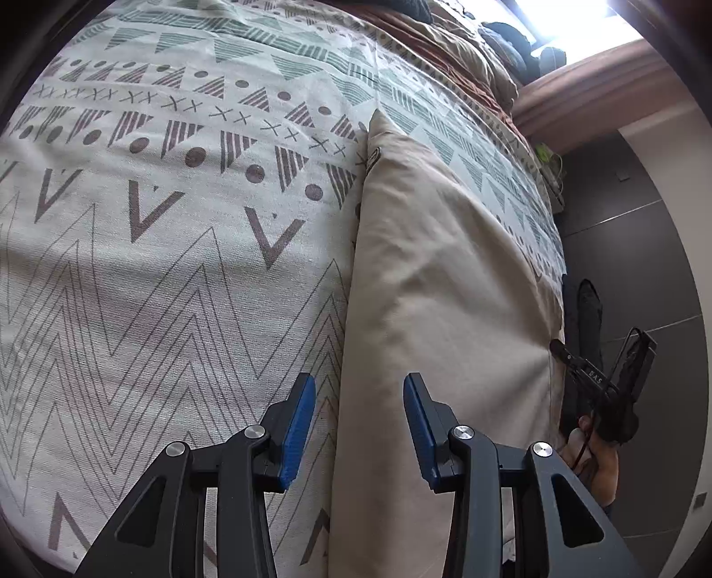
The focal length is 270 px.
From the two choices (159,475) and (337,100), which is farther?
(337,100)

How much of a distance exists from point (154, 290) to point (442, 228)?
0.603 feet

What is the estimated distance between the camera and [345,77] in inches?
10.51

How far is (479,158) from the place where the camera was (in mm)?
442

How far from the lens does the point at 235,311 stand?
0.137 meters

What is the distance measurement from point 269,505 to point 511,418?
0.219 m

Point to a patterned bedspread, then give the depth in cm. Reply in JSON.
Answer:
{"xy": [156, 267], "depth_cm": 11.4}

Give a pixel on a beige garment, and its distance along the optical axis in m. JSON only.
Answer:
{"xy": [436, 276], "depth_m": 0.170}

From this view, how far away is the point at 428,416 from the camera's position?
0.088 meters

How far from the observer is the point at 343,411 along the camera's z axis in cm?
14.2

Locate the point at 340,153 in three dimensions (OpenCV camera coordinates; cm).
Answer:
(-1.5, -13.9, 21.7)

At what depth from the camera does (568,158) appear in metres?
1.288

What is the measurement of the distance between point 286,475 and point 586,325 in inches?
26.13

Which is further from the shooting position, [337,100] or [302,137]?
[337,100]

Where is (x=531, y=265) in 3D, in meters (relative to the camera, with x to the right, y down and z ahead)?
(0.203, -0.051, 0.271)

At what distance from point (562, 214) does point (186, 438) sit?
6.675ft

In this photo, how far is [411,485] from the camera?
0.127m

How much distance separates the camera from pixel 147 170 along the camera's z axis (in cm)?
11.7

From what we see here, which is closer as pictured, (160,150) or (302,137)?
(160,150)
